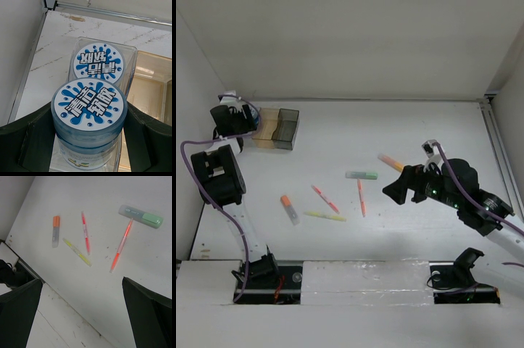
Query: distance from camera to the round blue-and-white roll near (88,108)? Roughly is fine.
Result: 0.10 m
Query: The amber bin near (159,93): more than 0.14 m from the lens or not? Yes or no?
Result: yes
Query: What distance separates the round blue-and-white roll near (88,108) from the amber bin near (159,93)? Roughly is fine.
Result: 0.17 m
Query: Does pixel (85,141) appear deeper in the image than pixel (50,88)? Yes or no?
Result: no
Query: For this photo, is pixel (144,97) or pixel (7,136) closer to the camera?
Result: pixel (7,136)
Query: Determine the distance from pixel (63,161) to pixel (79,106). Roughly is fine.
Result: 0.14 m
